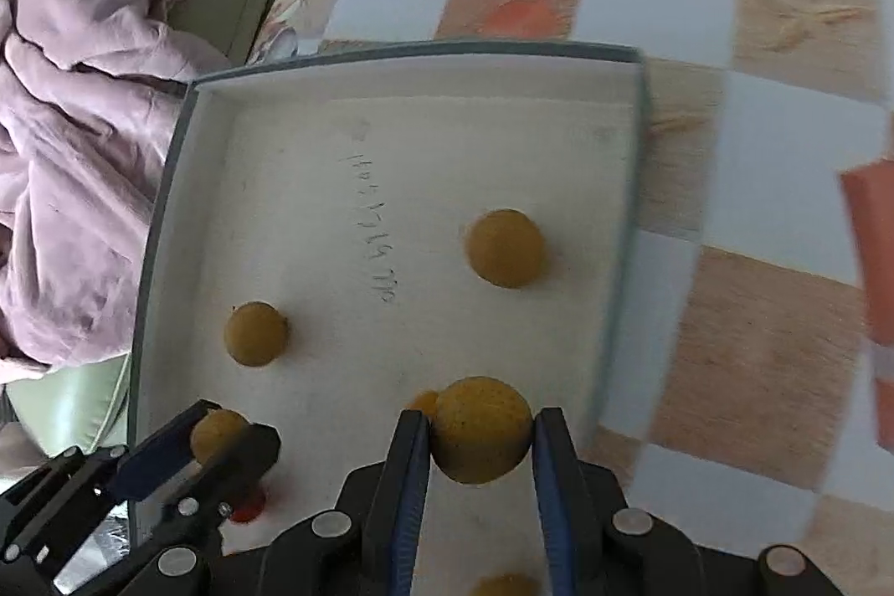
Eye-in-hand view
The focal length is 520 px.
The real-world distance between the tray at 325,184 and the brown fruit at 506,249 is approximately 10 cm.
